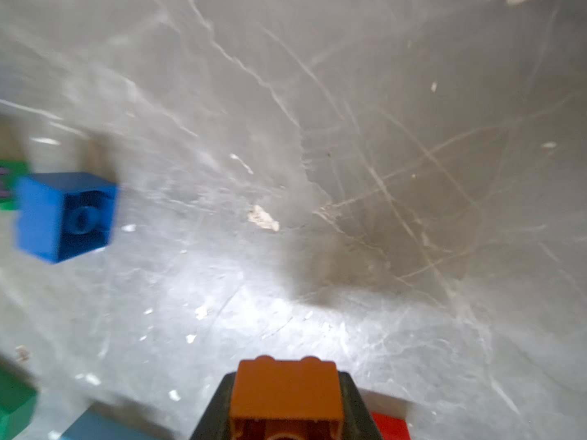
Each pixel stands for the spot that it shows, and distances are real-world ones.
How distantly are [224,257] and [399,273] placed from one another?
81mm

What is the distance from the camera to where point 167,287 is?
141 mm

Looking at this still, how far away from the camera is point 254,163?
124 millimetres

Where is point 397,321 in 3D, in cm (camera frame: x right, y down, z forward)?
(4.8, 4.4, 13.0)

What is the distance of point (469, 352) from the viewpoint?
0.421 ft

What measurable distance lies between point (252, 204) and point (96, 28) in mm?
100

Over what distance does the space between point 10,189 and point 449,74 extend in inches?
8.08

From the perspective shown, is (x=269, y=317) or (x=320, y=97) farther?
(x=269, y=317)

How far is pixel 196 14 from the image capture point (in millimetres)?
116

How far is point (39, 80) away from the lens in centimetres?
12.9

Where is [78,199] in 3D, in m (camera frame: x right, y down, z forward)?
(-0.098, -0.009, 0.122)

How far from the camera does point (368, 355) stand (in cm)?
13.4

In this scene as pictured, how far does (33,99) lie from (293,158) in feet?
0.429

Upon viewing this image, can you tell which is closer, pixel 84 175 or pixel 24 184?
pixel 24 184

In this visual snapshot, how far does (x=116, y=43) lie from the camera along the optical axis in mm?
122

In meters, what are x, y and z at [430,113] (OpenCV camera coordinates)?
(0.053, -0.039, 0.113)

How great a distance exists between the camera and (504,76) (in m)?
0.108

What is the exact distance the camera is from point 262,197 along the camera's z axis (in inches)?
4.99

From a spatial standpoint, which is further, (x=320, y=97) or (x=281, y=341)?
(x=281, y=341)

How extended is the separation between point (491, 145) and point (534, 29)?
3.8 centimetres

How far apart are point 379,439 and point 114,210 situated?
0.141 m
